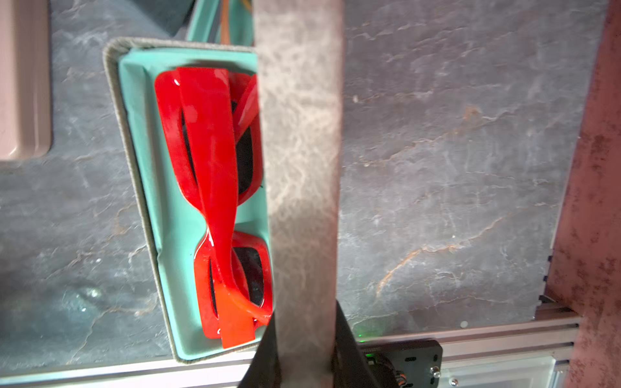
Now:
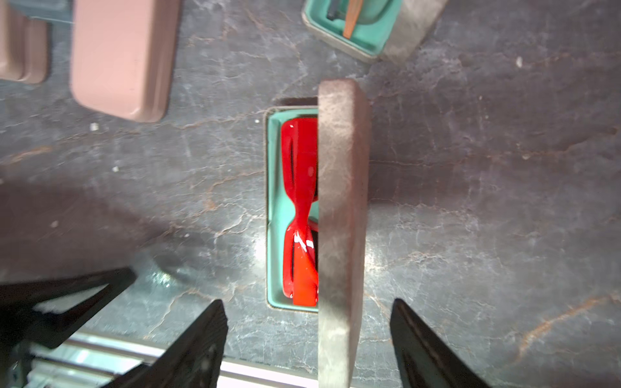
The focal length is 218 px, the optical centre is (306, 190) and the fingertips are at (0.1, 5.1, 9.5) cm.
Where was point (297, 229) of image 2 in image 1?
[213, 248]
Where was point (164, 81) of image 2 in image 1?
[42, 117]
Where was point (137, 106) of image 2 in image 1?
[15, 146]
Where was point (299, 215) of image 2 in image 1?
[212, 227]
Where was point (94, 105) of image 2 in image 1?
out of view
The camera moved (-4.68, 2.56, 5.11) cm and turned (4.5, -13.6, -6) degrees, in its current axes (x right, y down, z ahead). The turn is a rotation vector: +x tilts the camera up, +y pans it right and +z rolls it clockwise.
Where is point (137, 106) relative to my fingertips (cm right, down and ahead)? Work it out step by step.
Match in image 1: (15, 146)
Lens distortion: small
Without the rotation = (15, 146) rotated by (-4.5, 13.6, 6) degrees = (132, 150)
Parallax in y = 150 - 106 = 44 px
Pixels from centre = 150 - 190 = -40 px
Depth = (focal length × move down - pixels from centre × move ahead) / parallax = (218 × 2.56 - (-40) × 5.11) / 44 = (558.08 - (-204.4)) / 44 = 762.48 / 44 = 17.3 cm
Right of the camera ≈ -13.5 cm
Down from the camera ≈ -6.2 cm
Offset = (right, down, depth) - fingertips = (-13.5, -6.2, 17.3) - (0.1, 5.1, 9.5) = (-13.6, -11.3, 7.8) cm
Between the fingers? no
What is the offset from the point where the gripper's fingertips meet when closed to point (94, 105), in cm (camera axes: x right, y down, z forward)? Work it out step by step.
Match in image 1: out of view, so can't triangulate
Estimated depth ≈ 18.1 cm
Right of the camera ≈ -17.7 cm
Down from the camera ≈ -6.6 cm
Offset = (right, down, depth) - fingertips = (-17.7, -6.6, 18.1) - (0.1, 5.1, 9.5) = (-17.8, -11.7, 8.6) cm
Between the fingers? no
